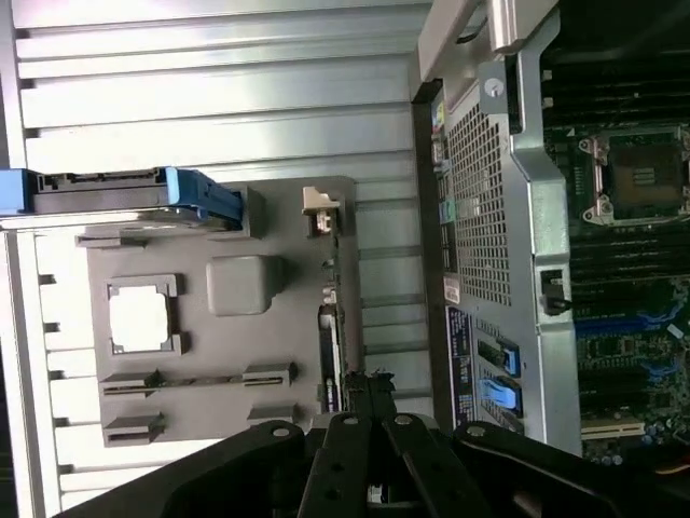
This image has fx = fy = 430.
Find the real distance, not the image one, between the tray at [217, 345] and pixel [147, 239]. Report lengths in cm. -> 10.3 centimetres
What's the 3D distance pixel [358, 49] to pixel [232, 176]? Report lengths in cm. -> 14.6 centimetres
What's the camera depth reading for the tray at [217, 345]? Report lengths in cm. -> 34.3 centimetres
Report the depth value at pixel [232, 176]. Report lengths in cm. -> 34.7 centimetres
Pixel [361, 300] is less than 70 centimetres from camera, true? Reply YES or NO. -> YES
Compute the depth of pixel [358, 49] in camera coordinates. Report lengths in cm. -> 34.3 centimetres
